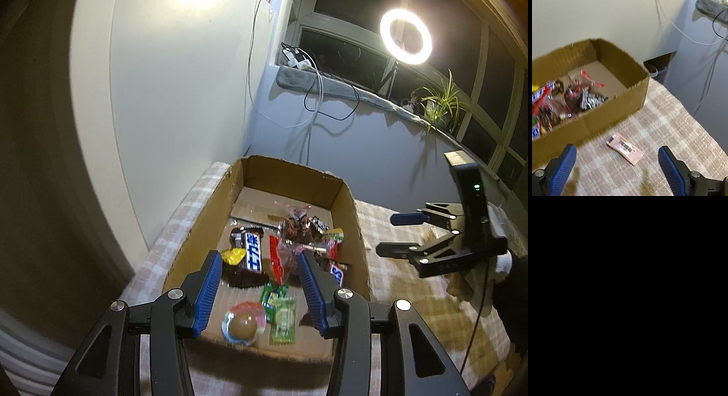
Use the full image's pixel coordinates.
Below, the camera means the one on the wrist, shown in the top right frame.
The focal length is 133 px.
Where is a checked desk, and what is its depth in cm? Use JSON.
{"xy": [679, 131], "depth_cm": 18.5}
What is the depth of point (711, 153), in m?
0.160
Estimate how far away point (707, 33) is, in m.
0.366
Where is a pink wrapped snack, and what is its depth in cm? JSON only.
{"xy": [625, 148], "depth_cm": 16.9}
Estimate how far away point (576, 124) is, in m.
0.138
